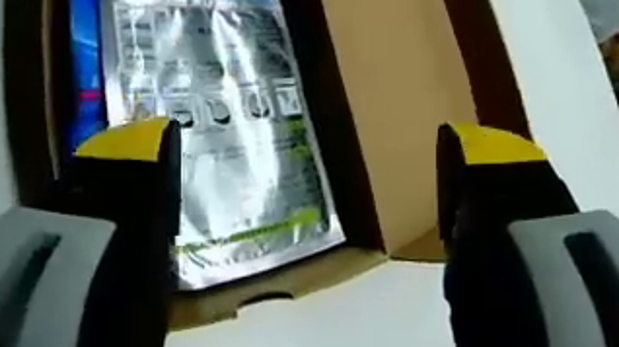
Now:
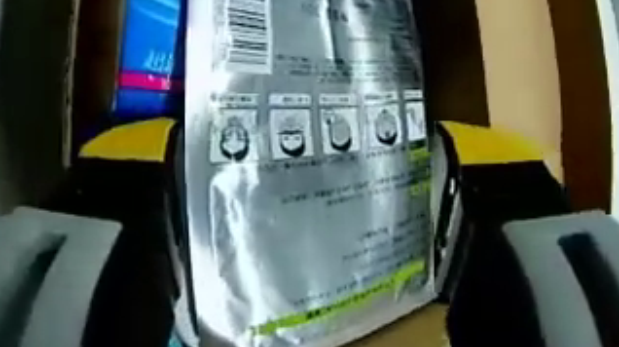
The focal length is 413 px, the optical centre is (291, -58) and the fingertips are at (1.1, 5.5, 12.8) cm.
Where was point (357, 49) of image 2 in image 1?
[227, 53]
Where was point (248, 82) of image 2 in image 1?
[145, 82]
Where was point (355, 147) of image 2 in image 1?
[233, 120]
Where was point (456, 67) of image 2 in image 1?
[323, 57]
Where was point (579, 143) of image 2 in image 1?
[490, 111]
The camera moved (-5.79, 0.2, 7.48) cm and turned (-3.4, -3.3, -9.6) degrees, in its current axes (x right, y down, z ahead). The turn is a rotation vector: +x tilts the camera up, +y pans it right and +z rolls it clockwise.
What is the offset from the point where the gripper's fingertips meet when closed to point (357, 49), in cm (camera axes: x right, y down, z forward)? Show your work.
In image 1: (227, 53)
Lens distortion: small
Corrected for the turn = (227, 53) rotated by (3.4, 3.3, 9.6) degrees = (237, 16)
Parallax in x = 237 - 357 = -120 px
Pixels from centre = 237 - 291 = -54 px
Depth = (focal length · move right - pixels from centre · move ahead) / parallax = (413 · (-5.79) - (-54) · 7.48) / (-120) = (-2391.27 - (-403.92)) / (-120) = -1987.35 / (-120) = 16.6 cm
Right of the camera ≈ 2.7 cm
Down from the camera ≈ 4.5 cm
Offset = (right, down, depth) - fingertips = (2.7, 4.5, 16.6) - (1.1, 5.5, 12.8) = (1.6, -1.0, 3.8) cm
Between the fingers? no
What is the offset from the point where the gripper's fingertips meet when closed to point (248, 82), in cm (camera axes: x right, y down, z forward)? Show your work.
In image 1: (145, 82)
Lens distortion: too large to triangulate
Estimated depth ≈ 13.3 cm
Right of the camera ≈ -1.4 cm
Down from the camera ≈ 4.7 cm
Offset = (right, down, depth) - fingertips = (-1.4, 4.7, 13.3) - (1.1, 5.5, 12.8) = (-2.5, -0.8, 0.5) cm
Between the fingers? maybe
